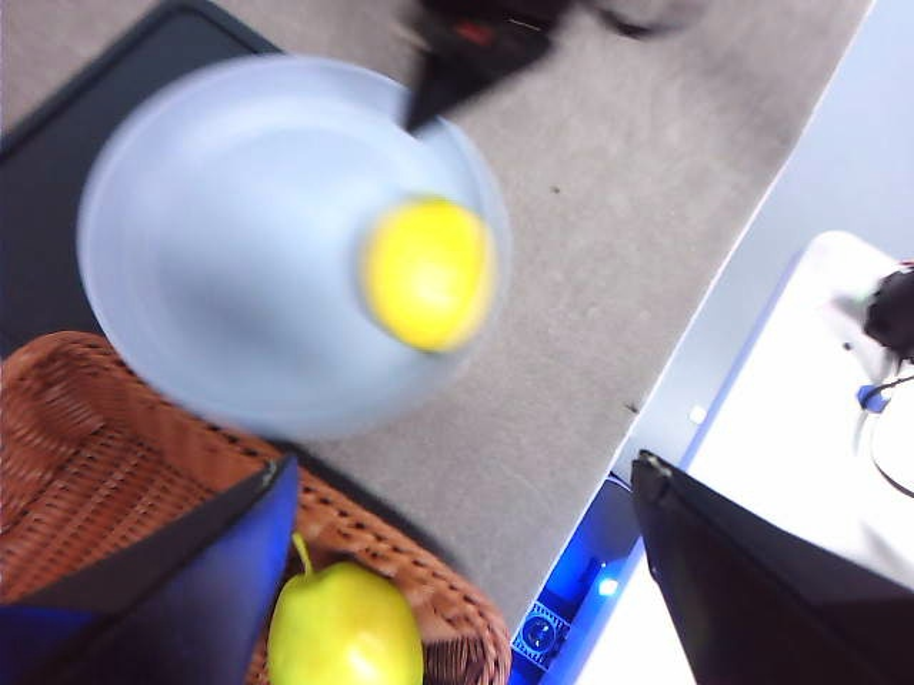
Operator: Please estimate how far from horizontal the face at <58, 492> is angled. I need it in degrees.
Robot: 0
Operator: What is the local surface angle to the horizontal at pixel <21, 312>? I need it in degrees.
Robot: 1
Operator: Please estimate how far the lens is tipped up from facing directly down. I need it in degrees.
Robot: 18
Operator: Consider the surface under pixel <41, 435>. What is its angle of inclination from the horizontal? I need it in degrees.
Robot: 67
